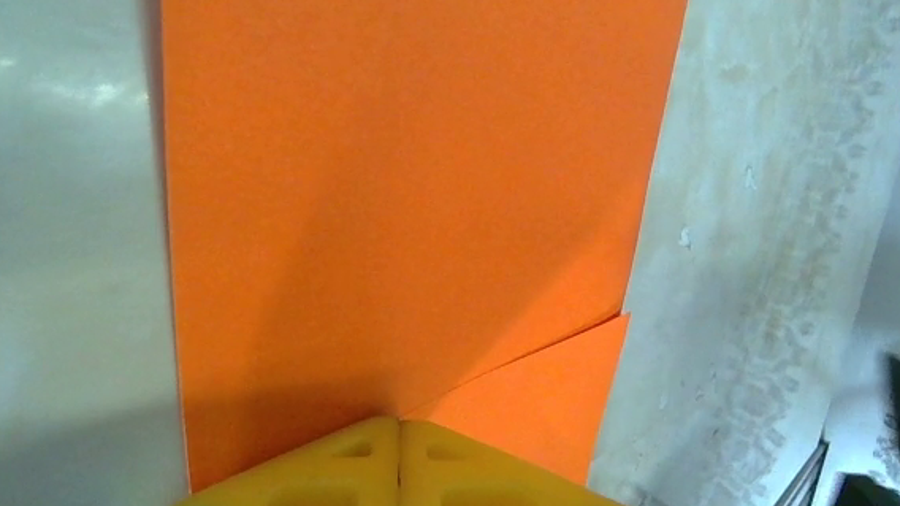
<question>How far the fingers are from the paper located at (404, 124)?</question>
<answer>approx 4.9 cm</answer>
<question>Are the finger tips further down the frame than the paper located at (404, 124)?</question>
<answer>yes</answer>
